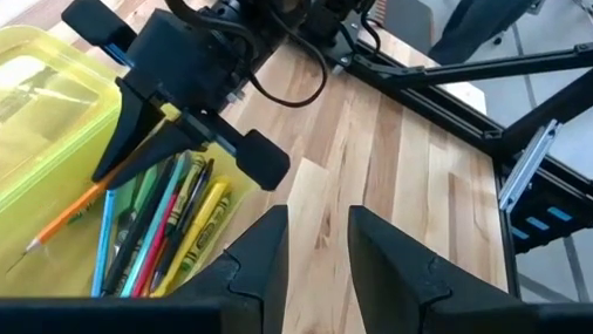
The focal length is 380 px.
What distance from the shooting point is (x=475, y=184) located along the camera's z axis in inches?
22.92

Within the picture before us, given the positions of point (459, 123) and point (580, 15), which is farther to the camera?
point (580, 15)

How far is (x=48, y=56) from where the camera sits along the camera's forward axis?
371 millimetres

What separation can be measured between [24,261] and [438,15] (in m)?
3.301

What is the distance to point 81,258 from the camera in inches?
11.61

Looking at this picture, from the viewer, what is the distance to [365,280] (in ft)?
0.292

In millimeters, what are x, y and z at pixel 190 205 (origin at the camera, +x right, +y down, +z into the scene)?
(-98, 35, 348)

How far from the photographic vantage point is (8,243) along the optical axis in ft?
0.904

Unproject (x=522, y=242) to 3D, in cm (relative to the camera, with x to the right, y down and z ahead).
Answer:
(45.3, 15.1, 76.9)

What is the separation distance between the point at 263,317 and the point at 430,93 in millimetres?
621

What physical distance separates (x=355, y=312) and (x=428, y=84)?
1.197 ft

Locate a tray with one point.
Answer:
[87,206]

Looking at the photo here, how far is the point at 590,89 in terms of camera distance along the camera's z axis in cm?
52.1

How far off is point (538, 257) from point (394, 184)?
207.5 cm

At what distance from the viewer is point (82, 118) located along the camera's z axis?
1.163ft

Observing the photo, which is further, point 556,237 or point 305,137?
point 556,237

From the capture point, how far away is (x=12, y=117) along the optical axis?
326mm

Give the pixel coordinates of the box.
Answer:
[34,157]
